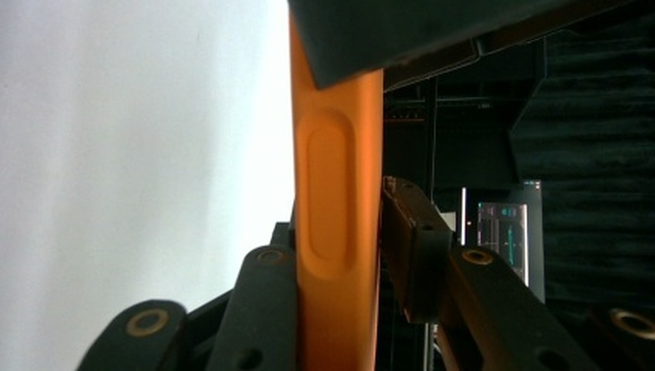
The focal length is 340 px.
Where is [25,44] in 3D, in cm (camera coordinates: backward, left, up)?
(-11.6, 10.4, 4.9)

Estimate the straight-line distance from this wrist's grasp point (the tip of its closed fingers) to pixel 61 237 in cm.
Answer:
11.3

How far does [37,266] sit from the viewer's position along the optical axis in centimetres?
12.1

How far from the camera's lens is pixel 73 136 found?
0.131 meters

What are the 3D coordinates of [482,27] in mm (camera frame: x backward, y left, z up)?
(-43, -20, 21)

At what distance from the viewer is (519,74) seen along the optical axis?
4.402 feet

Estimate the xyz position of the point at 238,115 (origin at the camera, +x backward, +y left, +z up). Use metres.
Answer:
(-0.236, 0.062, 0.049)

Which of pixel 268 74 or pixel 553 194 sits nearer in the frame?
pixel 268 74

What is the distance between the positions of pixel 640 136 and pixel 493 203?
97.5cm

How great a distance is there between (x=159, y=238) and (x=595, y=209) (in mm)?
2201

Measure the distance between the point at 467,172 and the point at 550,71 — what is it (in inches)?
36.15

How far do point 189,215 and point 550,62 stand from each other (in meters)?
2.337

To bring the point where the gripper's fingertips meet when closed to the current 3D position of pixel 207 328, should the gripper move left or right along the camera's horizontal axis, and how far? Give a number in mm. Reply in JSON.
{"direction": "left", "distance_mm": 31}

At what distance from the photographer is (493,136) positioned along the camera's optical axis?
178.0 cm

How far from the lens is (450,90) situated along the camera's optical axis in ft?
6.422

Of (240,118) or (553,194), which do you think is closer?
(240,118)

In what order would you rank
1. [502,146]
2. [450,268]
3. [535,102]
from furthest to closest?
[535,102]
[502,146]
[450,268]

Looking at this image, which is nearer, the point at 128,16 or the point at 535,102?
the point at 128,16

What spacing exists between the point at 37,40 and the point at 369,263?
0.464ft

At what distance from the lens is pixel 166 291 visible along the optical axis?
17.8 cm

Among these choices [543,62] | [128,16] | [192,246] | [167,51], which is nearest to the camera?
[128,16]

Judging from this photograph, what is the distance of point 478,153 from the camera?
169.4cm

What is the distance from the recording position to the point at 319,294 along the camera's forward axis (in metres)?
0.060

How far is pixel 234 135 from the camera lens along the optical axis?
0.233m

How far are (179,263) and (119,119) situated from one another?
0.083 metres

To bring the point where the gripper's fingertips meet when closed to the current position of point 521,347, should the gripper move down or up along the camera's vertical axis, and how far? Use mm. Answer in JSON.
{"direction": "down", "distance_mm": 17}

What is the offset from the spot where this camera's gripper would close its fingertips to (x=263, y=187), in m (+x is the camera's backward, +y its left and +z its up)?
(-0.160, 0.060, 0.004)
